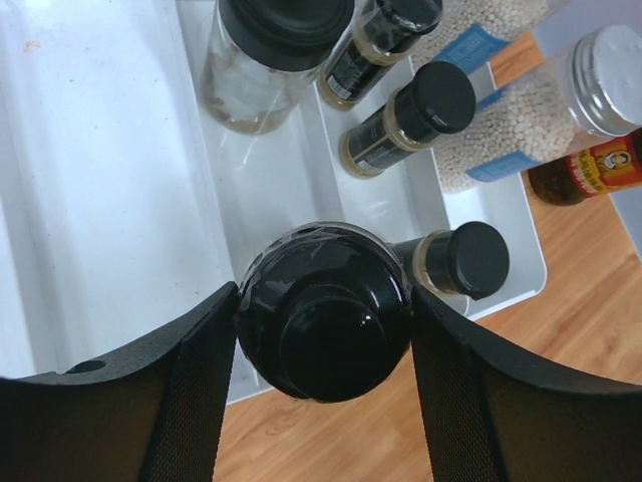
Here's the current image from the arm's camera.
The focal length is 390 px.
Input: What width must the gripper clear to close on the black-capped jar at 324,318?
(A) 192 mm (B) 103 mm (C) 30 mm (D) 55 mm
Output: D
